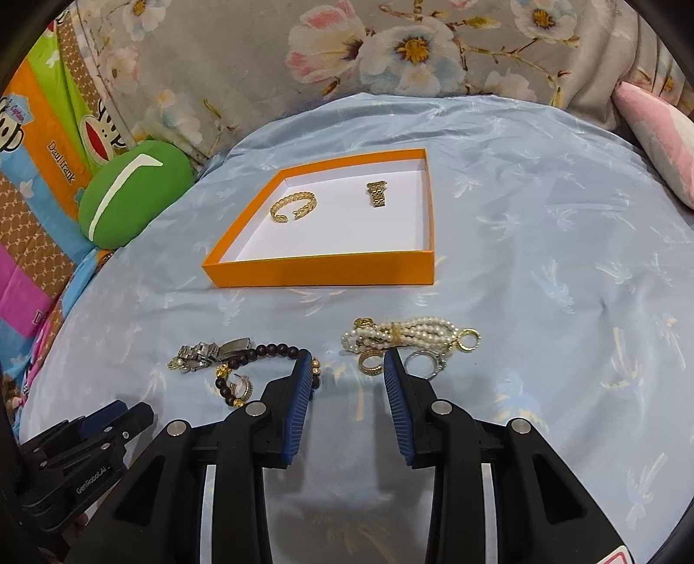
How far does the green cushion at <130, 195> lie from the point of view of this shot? 0.463 m
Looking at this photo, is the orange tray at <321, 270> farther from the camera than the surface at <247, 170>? Nope
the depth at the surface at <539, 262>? 0.171 m
